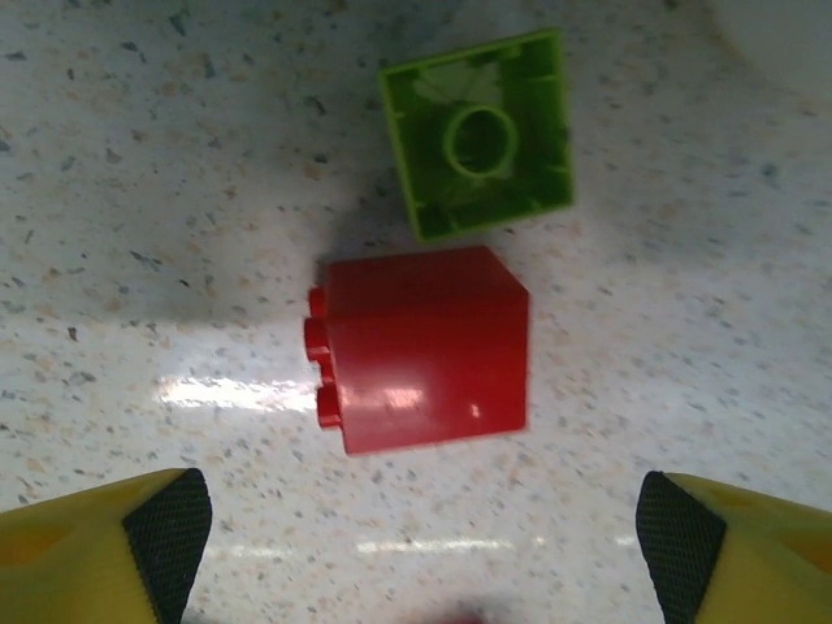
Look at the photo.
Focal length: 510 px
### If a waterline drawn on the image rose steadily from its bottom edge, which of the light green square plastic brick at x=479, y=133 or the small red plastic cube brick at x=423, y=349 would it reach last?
the light green square plastic brick

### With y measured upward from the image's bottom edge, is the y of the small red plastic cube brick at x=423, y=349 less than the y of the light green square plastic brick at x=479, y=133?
yes

